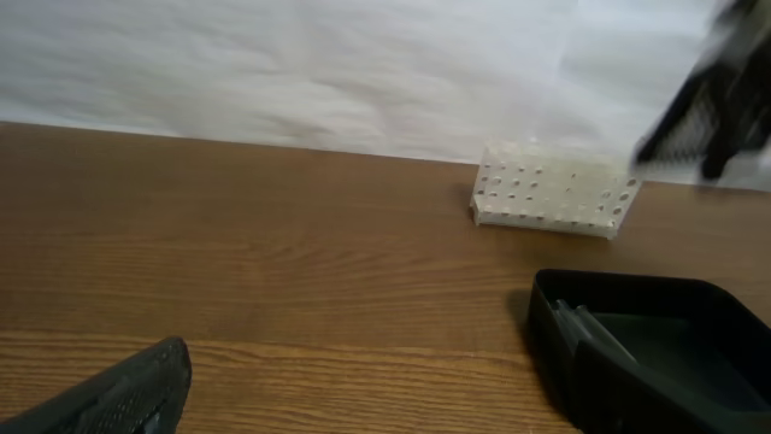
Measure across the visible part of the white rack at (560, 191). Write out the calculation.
Physical size ~ 19.3 cm
Opposite edges: (475, 181), (634, 198)
Apparent size = sqrt((634 - 475)**2 + (198 - 181)**2) = 160 px
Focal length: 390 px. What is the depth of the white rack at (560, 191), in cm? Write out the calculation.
Depth = focal length * physical size / apparent size = 390 * 19.3 / 160 = 47.0 cm
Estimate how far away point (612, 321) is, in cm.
35.9
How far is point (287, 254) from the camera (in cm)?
39.1
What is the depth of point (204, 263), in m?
0.367
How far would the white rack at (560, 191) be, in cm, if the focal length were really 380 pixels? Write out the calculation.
Depth = focal length * physical size / apparent size = 380 * 19.3 / 160 = 45.8 cm
